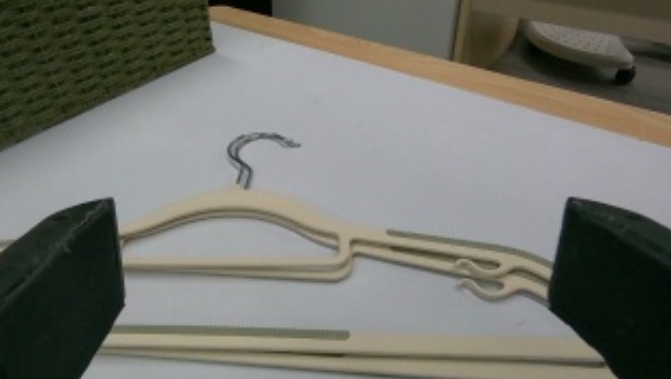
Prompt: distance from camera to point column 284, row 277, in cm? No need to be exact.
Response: 27 cm.

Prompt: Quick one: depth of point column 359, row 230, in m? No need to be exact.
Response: 0.30 m.

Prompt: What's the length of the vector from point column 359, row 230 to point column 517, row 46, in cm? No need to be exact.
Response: 194 cm.

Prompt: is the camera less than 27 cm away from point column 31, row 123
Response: No.

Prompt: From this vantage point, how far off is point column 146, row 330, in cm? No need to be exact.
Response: 24 cm.

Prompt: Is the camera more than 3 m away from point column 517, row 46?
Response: No.

